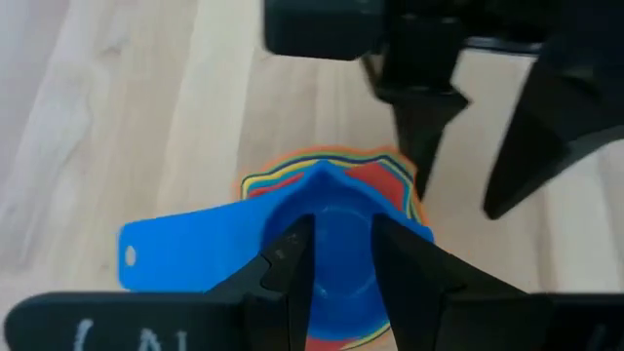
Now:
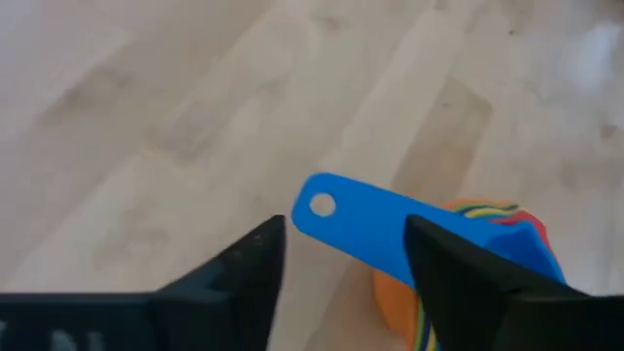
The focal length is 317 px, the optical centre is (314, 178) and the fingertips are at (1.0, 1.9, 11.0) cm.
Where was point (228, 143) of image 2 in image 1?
[54, 231]
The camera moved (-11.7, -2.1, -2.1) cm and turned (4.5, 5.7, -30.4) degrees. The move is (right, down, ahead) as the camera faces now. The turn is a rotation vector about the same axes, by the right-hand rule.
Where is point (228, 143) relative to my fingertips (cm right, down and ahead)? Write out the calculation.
Match in image 1: (54, 231)
Lens distortion: small
Corrected for the turn = (54, 231) rotated by (-4.5, -5.7, 30.4) degrees = (1, 100)
Parallax in x = 1 - 228 = -227 px
Pixels from centre = 1 - 314 = -313 px
Depth = (focal length * move right - pixels from centre * move ahead) / parallax = (317 * (-11.7) - (-313) * (-2.1)) / (-227) = (-3708.9 - 657.3) / (-227) = -4366.2 / (-227) = 19.2 cm
Right of the camera = (x - centre x) * depth / focal length = (228 - 314) * 19.2 / 317 = -5.2 cm
Down from the camera = (y - centre y) * depth / focal length = (143 - 178) * 19.2 / 317 = -2.1 cm
Offset = (right, down, depth) - fingertips = (-5.2, -2.1, 19.2) - (1.0, 1.9, 11.0) = (-6.2, -4.0, 8.2) cm
Would closing now pinch that exact spot? no
